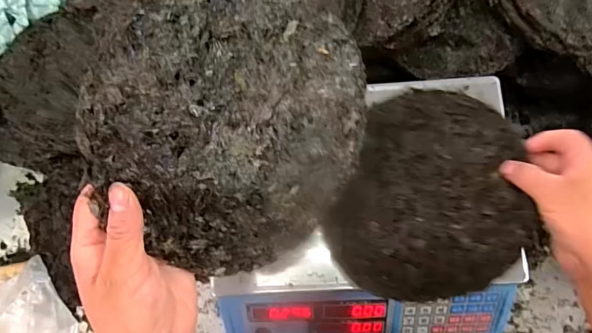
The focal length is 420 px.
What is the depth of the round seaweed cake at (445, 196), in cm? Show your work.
Edges: (324, 225), (540, 223)
Real size ≈ 20.7 cm
Size in the image = √((540 - 324)² + (225 - 223)²) = 216 px
Distance = focal length · real size / size in the image = 420 · 20.7 / 216 = 40.2 cm
